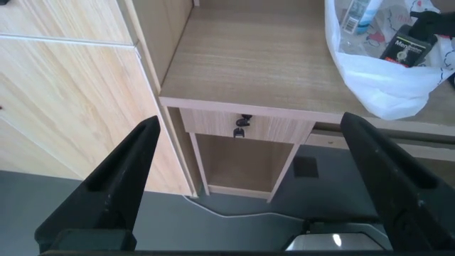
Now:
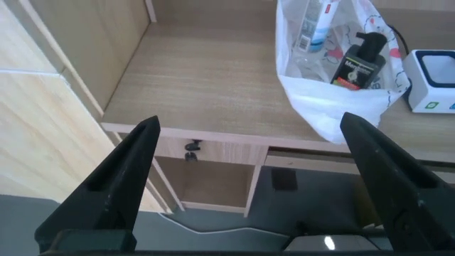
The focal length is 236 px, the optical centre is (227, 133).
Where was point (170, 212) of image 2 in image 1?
[196, 196]
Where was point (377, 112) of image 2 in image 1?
[427, 90]
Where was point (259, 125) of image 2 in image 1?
[309, 101]
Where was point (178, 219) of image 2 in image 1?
[202, 203]
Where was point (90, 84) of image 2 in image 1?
[154, 59]
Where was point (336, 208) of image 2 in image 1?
[358, 196]
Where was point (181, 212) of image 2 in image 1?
[206, 196]
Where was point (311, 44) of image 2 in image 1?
[358, 26]
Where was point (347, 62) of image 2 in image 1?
[397, 41]
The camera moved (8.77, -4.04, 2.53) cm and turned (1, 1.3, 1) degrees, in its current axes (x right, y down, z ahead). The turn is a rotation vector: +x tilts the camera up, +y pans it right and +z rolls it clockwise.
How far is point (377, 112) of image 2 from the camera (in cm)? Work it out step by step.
In image 1: (427, 90)
Lens distortion: small
With the camera's turn undone = (427, 90) rotated by (-1, -1.3, -1) degrees = (417, 92)
Shift in x = 417 - 377 = 40 px
Pixels from centre = 417 - 227 = 190 px
Depth = (focal length * move right - pixels from centre * move ahead) / shift = (236 * 8.77 - 190 * 2.53) / 40 = (2069.72 - 480.7) / 40 = 1589.02 / 40 = 39.7 cm
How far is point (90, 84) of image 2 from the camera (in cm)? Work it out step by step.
In image 1: (154, 59)
Lens distortion: small
With the camera's turn undone = (154, 59) rotated by (-1, -1.3, -1) degrees = (147, 64)
Shift in x = 147 - 90 = 57 px
Pixels from centre = 147 - 227 = -80 px
Depth = (focal length * move right - pixels from centre * move ahead) / shift = (236 * 8.77 - (-80) * 2.53) / 57 = (2069.72 - (-202.4)) / 57 = 2272.12 / 57 = 39.9 cm
